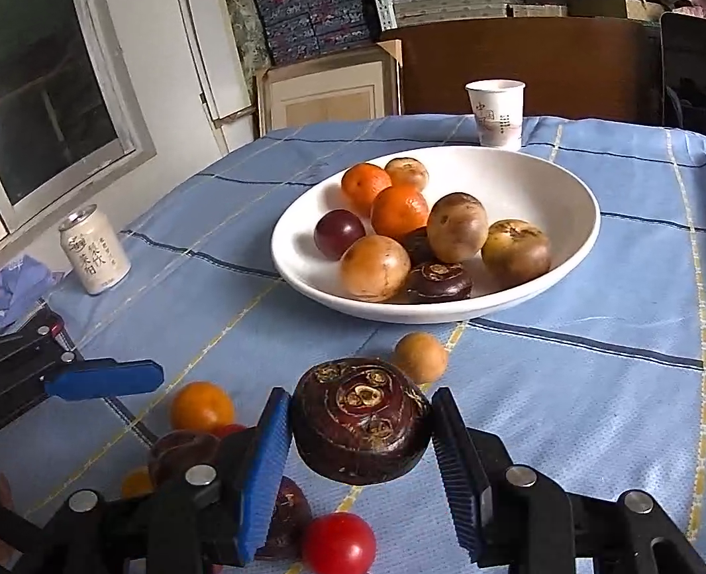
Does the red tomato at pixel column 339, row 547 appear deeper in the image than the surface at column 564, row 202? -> No
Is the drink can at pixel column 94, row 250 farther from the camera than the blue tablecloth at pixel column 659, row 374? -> Yes
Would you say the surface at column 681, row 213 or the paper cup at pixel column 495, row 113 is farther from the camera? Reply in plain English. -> Of the surface at column 681, row 213 and the paper cup at pixel column 495, row 113, the one farther from the camera is the paper cup at pixel column 495, row 113.
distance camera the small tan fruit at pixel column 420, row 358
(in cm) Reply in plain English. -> The z-distance from the camera to the small tan fruit at pixel column 420, row 358 is 20.7 centimetres.
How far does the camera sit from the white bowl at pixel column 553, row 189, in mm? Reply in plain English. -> From the lens, the white bowl at pixel column 553, row 189 is about 317 millimetres away.
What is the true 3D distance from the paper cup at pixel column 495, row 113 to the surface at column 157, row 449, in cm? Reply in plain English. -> The distance of the paper cup at pixel column 495, row 113 from the surface at column 157, row 449 is about 46.7 centimetres.
